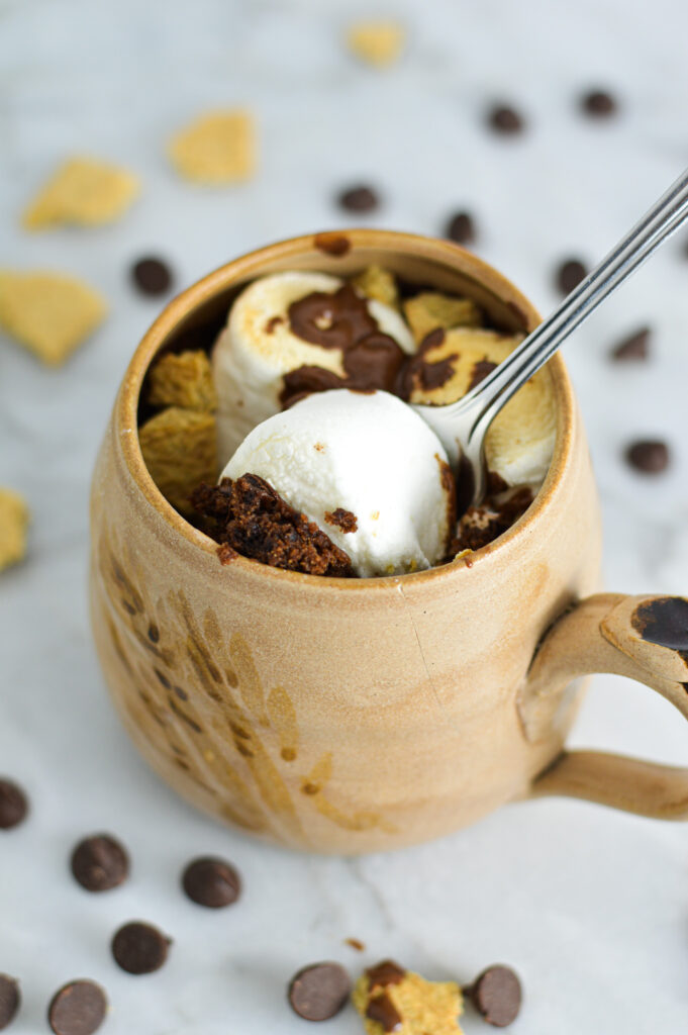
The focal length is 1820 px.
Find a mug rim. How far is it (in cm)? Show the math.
Position in the image: (293, 250)
Opposite edges: (119, 389), (572, 401)
Size in pixels = sqrt((572 - 119)**2 + (401 - 389)**2) = 453 px
True size ~ 7.3 cm
Depth = focal length * true size / size in pixels = 1820 * 7.3 / 453 = 29.3 cm
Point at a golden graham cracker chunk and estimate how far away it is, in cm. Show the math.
Position in the image: (82, 196)
Opposite edges: (22, 216), (136, 179)
Size in pixels = sqrt((136 - 22)**2 + (216 - 179)**2) = 120 px
True size ~ 2.8 cm
Depth = focal length * true size / size in pixels = 1820 * 2.8 / 120 = 42.5 cm
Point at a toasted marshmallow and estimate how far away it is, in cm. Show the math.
Position in the image: (358, 476)
Opposite edges: (265, 420), (452, 534)
Size in pixels = sqrt((452 - 265)**2 + (534 - 420)**2) = 219 px
True size ~ 3.4 cm
Depth = focal length * true size / size in pixels = 1820 * 3.4 / 219 = 28.3 cm
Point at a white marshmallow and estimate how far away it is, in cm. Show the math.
Position in the image: (274, 350)
Opposite edges: (218, 401), (342, 282)
Size in pixels = sqrt((342 - 218)**2 + (401 - 282)**2) = 172 px
True size ~ 2.9 cm
Depth = focal length * true size / size in pixels = 1820 * 2.9 / 172 = 30.7 cm
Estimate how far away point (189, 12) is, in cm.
46.7
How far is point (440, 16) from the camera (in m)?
0.469
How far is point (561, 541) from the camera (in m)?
0.280
